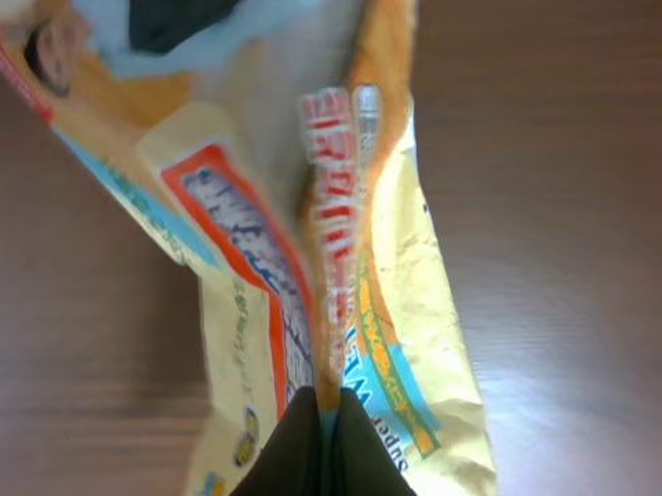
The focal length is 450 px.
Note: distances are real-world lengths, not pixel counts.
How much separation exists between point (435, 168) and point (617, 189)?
0.086m

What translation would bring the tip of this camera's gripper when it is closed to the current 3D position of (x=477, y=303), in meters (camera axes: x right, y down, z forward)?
(0.070, -0.008, 0.115)

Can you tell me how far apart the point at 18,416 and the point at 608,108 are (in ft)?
0.972

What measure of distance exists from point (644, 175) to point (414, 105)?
113 mm

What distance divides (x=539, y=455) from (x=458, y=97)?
0.187 meters

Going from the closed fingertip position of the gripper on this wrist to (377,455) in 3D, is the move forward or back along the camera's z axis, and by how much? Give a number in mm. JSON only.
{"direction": "back", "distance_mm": 30}

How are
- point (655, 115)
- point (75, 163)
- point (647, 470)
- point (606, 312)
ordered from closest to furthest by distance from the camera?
1. point (75, 163)
2. point (655, 115)
3. point (606, 312)
4. point (647, 470)

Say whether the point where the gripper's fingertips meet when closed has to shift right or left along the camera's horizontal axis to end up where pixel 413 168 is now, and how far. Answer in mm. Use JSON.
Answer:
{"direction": "right", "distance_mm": 36}

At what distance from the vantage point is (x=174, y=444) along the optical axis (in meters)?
0.210

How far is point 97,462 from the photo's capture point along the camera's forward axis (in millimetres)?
208

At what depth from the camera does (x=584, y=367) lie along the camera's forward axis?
225 millimetres

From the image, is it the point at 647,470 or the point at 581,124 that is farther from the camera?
the point at 647,470

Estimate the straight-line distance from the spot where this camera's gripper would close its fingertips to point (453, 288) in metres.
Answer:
0.127

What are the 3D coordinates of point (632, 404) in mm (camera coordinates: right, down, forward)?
(156, 81, 233)

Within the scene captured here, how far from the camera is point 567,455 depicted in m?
0.236

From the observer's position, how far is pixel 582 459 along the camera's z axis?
0.238m

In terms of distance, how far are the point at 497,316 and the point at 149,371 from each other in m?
0.163

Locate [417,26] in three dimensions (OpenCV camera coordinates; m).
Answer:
(0.034, -0.089, 0.178)

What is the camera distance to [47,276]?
18.6 cm

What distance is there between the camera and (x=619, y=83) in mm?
193

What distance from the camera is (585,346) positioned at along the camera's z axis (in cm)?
22.2

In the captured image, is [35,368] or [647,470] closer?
[35,368]

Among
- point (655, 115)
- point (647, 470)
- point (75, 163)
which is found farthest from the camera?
point (647, 470)

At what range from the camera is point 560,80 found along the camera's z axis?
19.0 centimetres

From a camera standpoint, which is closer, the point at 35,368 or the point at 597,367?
the point at 35,368

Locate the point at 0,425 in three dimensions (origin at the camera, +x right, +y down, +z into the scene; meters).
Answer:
(-0.150, 0.080, 0.199)

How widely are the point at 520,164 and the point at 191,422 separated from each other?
0.191m
